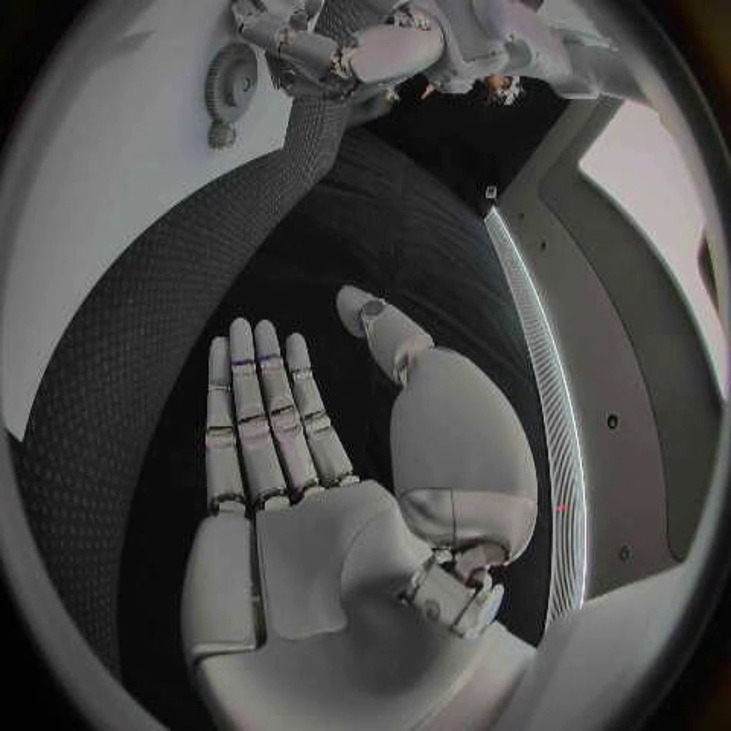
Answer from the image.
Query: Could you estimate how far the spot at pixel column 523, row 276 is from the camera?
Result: 1563 mm
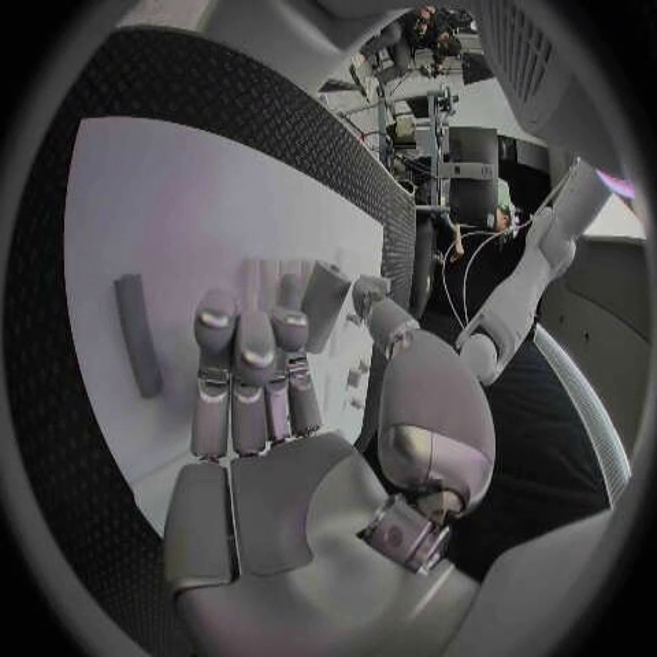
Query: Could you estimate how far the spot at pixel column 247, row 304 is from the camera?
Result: 127 mm
